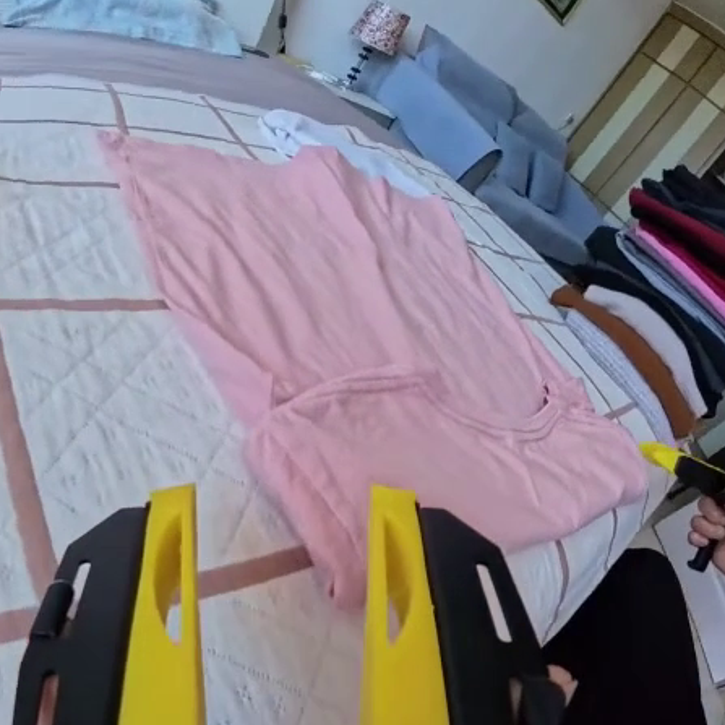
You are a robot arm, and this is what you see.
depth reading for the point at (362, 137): 1.035 metres
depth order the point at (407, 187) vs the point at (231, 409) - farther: the point at (407, 187)
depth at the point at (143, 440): 0.201 metres
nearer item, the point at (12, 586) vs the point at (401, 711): the point at (401, 711)
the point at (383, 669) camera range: 0.065 metres
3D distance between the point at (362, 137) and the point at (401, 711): 1.137 metres
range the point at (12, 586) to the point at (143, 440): 0.094 metres
